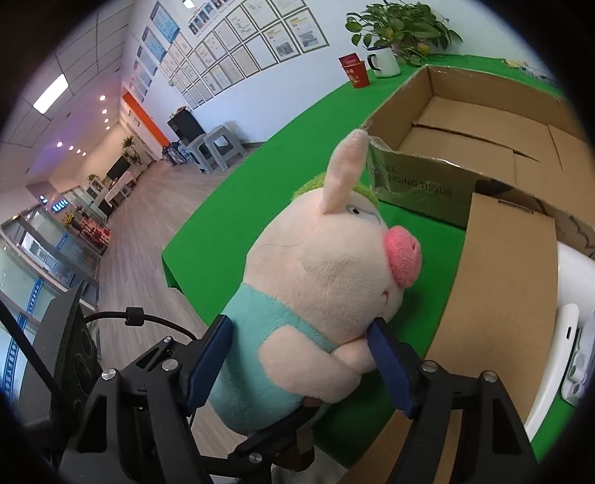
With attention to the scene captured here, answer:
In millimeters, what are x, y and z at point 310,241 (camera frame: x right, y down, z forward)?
(5, -8, 107)

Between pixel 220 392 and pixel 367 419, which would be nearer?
pixel 220 392

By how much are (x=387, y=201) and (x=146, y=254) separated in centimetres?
269.3

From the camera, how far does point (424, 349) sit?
14.8 centimetres

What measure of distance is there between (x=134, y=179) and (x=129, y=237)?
3.458 metres

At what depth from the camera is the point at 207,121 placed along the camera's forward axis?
2524 millimetres

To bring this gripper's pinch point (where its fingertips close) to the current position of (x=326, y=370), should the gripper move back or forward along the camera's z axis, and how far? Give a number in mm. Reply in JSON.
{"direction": "back", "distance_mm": 32}

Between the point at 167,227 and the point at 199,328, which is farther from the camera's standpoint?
the point at 167,227

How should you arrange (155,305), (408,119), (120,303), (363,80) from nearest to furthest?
(408,119) < (363,80) < (155,305) < (120,303)

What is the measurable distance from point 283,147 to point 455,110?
368 mm

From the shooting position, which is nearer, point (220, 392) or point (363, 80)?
point (220, 392)

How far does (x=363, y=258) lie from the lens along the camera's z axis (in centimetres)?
10.3

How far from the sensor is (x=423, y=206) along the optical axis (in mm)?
202

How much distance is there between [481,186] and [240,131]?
2.757 m

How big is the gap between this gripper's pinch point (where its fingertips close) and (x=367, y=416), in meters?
0.097

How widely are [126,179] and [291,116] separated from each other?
19.038ft

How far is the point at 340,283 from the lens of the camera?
10.1 centimetres

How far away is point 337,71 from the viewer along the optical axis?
1095mm

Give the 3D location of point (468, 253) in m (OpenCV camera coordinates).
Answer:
(0.106, -0.003, 0.116)

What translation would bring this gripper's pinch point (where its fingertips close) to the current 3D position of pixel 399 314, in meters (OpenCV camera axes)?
(0.081, 0.010, 0.045)

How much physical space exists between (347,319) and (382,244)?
0.137ft

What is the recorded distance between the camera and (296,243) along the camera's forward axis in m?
0.110

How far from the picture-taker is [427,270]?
182 mm

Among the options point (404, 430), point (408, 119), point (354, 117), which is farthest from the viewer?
point (354, 117)

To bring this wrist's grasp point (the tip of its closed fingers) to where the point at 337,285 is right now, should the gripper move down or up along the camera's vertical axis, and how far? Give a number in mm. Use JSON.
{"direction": "up", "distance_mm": 24}

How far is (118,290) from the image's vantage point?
2.117 m

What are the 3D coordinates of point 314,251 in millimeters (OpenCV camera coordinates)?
(7, -3, 105)
